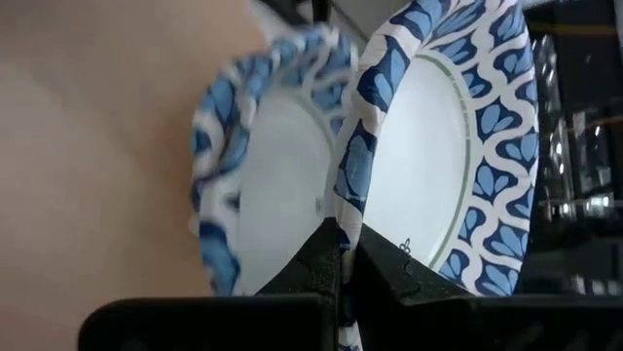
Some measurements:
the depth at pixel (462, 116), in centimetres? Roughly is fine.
18 centimetres.
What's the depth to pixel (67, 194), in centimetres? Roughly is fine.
12 centimetres.
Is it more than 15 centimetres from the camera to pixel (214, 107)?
No.
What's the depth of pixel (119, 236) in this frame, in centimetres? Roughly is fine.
13 centimetres.
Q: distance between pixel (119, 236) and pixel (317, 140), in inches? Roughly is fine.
5 inches.
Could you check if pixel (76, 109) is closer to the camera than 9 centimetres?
No.
